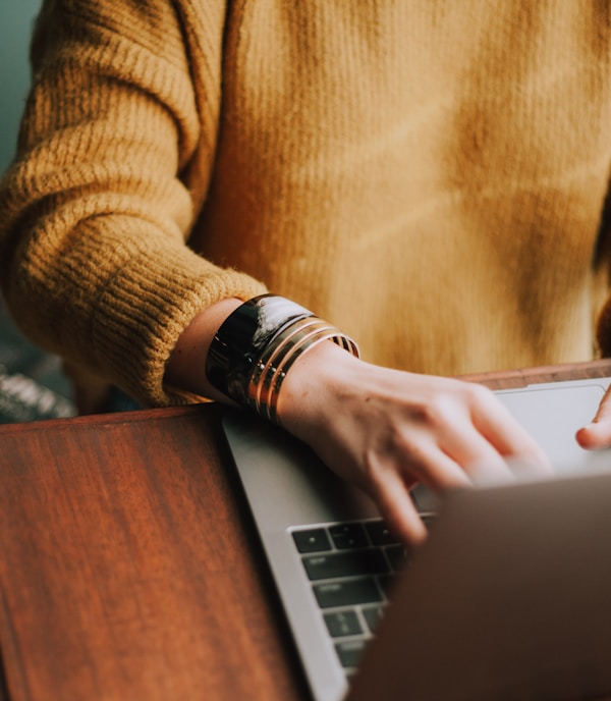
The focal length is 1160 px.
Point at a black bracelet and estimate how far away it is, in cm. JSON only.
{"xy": [247, 341], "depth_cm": 65.7}
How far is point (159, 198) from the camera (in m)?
0.805
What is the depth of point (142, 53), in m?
0.775
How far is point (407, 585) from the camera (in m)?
0.454
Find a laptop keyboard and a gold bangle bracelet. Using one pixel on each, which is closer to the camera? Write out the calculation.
Laptop keyboard: pixel (350, 579), depth ~ 55.2 cm
Gold bangle bracelet: pixel (286, 359), depth ~ 64.9 cm
Depths: 55.2 < 64.9
Answer: laptop keyboard
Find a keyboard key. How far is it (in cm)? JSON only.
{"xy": [345, 564], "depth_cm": 56.0}
